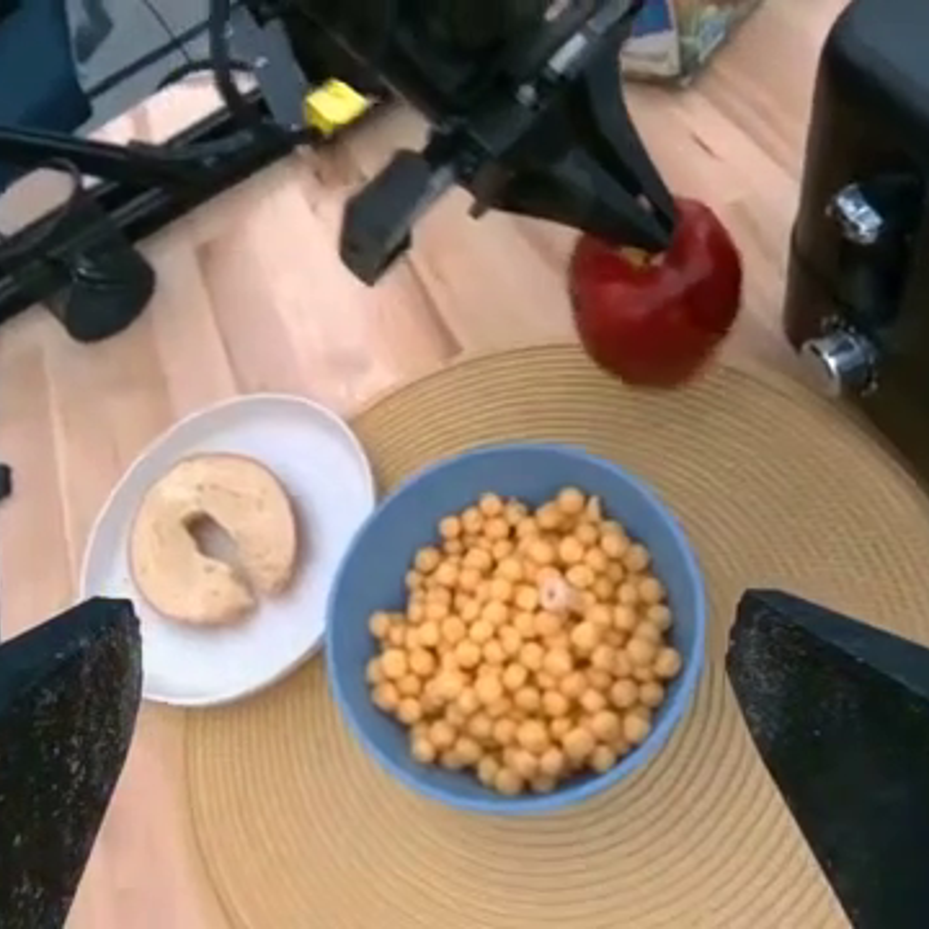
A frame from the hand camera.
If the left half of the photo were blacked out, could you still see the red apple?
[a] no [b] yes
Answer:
[b]
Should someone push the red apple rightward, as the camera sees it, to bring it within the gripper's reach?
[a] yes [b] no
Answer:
[b]
